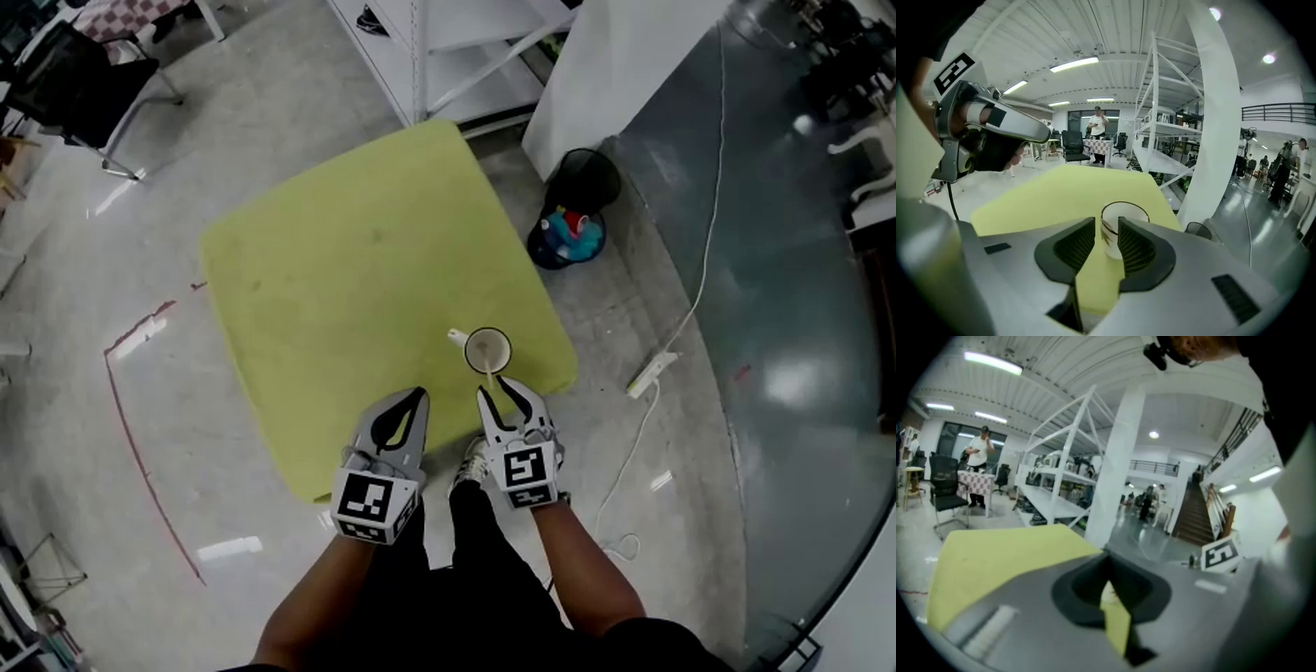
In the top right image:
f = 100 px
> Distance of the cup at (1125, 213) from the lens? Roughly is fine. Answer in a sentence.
I'd say 0.2 m.
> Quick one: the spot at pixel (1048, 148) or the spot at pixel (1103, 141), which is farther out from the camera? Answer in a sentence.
I'd go with the spot at pixel (1048, 148).
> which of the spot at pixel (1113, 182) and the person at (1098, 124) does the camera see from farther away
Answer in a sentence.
The person at (1098, 124) is more distant.
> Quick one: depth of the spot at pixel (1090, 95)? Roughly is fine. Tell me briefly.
About 3.6 m.
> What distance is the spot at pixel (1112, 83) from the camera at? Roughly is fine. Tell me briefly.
Somewhere near 2.8 m.
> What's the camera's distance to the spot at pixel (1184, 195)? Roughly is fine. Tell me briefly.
Around 1.0 m.
